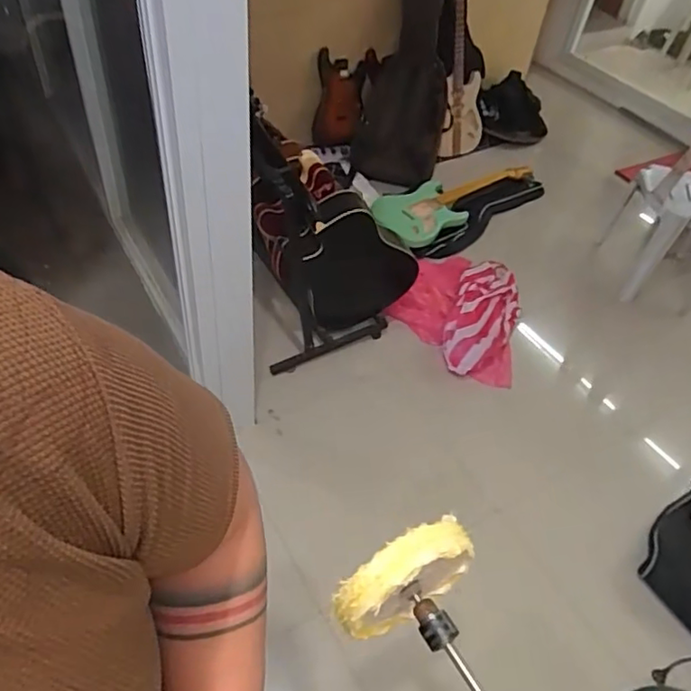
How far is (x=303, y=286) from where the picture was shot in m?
1.96

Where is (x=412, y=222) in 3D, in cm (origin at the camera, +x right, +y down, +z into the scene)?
(29.5, -54.1, 262.1)

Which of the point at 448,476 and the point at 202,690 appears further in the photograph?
the point at 448,476

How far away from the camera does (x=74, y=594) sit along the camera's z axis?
0.23 m

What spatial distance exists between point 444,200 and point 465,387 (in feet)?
3.45

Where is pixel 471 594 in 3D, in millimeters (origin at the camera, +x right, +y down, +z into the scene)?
(334, 659, 1582)

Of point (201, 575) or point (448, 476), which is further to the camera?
point (448, 476)

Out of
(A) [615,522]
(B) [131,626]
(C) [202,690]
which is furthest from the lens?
(A) [615,522]

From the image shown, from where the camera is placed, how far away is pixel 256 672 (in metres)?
0.45

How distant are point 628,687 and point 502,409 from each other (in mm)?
872

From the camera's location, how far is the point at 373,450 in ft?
6.31

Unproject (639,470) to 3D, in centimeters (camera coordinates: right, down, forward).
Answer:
(97.6, 41.5, 198.3)

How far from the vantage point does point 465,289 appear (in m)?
2.41

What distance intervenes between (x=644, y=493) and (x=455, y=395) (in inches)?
26.38

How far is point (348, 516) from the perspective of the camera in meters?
1.74

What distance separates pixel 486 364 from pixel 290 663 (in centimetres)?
116.5

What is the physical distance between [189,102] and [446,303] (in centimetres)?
133.5

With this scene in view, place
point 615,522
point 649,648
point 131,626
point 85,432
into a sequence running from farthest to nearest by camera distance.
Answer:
point 615,522
point 649,648
point 131,626
point 85,432

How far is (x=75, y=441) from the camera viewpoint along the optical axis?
0.717 feet

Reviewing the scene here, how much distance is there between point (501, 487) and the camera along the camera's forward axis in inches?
71.46

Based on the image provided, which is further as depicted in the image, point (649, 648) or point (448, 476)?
point (448, 476)

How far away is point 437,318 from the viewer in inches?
90.86

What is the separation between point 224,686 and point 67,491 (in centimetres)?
29.0
